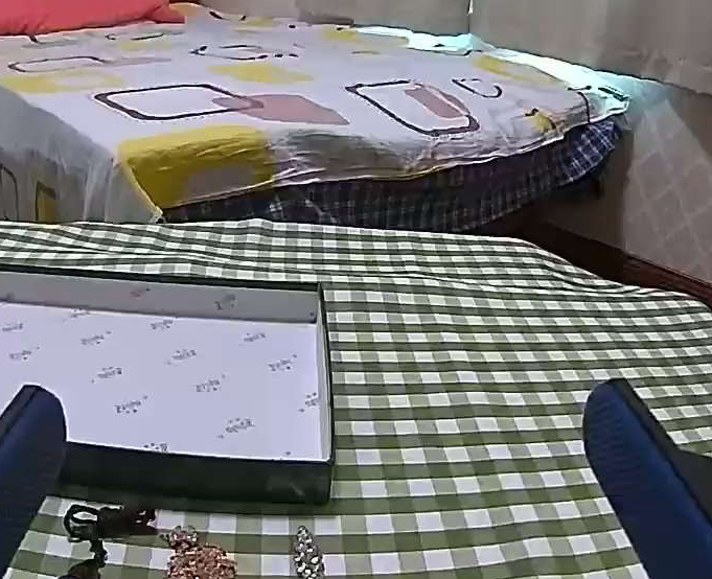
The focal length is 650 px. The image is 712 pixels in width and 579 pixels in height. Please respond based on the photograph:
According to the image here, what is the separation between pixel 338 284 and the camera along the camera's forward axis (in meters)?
0.589

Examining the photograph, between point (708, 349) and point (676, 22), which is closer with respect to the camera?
point (708, 349)

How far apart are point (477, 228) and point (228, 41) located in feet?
3.145

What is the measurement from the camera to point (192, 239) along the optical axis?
0.694 meters

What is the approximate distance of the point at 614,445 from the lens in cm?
10.4

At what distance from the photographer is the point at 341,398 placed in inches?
17.76

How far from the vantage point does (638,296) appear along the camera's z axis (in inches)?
25.12

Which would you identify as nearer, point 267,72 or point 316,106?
point 316,106

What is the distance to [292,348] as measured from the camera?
1.634 feet

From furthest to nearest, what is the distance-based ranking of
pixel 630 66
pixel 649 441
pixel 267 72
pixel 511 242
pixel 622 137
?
pixel 622 137
pixel 630 66
pixel 267 72
pixel 511 242
pixel 649 441

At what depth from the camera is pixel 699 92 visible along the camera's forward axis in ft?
4.734

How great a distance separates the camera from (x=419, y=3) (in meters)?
1.925

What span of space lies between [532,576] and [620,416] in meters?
0.255

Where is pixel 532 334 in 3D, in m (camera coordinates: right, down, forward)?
(0.155, 0.042, 0.550)

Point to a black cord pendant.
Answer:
(99, 528)

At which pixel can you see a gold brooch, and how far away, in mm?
(201, 564), 303 mm

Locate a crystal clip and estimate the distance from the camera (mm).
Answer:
[311,556], 314 mm

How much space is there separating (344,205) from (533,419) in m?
0.610

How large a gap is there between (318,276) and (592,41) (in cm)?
136.7

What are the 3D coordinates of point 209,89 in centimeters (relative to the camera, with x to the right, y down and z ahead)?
(-25.9, -35.2, 107.4)
